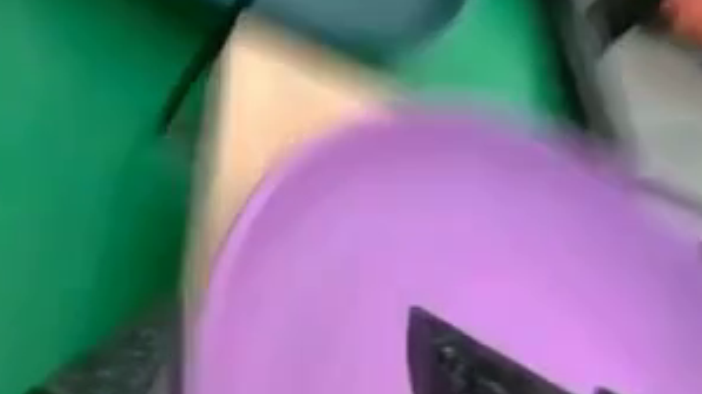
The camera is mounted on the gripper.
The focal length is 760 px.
- further back: the point at (393, 62) or the point at (562, 174): the point at (393, 62)
- estimated depth of the point at (358, 1): 0.296 meters
- the point at (421, 78) vs the point at (212, 158) nearer: the point at (212, 158)
